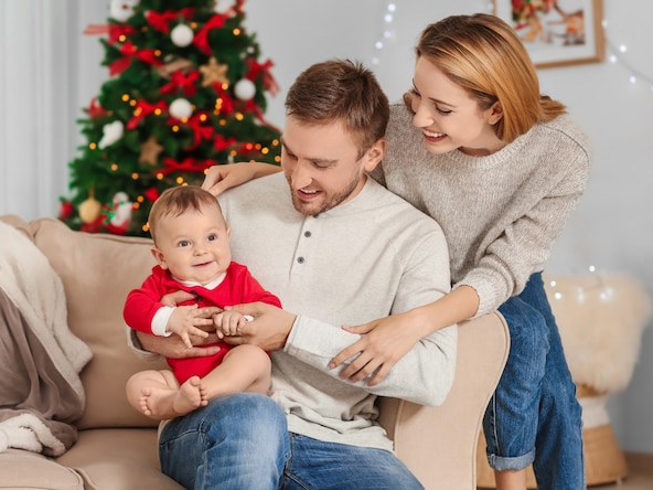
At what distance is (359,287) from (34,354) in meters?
0.82

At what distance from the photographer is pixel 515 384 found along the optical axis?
6.78ft

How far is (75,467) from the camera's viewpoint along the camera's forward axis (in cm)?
193

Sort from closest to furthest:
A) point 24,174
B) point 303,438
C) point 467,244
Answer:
point 303,438 → point 467,244 → point 24,174

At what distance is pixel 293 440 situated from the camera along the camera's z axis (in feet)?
6.00

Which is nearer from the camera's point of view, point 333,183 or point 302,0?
point 333,183

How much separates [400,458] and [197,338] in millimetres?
503

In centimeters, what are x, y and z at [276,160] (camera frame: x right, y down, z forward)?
(-20, -33, 361)

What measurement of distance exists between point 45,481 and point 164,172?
2085 mm

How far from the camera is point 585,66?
3.86 meters

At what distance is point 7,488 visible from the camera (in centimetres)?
170

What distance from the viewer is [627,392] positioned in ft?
12.3

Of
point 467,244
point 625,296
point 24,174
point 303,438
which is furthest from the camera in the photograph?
point 24,174

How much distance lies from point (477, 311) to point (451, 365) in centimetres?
14

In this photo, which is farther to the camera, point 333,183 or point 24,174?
point 24,174

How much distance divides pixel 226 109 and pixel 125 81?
440 millimetres

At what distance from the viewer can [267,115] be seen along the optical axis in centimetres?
467

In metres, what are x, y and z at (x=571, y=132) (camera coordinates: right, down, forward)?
(0.56, -0.25, 2.10)

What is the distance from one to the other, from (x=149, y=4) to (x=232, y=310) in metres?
2.31

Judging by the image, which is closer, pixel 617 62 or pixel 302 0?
pixel 617 62

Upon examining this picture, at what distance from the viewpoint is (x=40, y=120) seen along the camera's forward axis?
179 inches

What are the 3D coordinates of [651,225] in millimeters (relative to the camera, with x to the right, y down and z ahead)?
(1309, -78, 3717)

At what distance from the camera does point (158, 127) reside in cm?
371
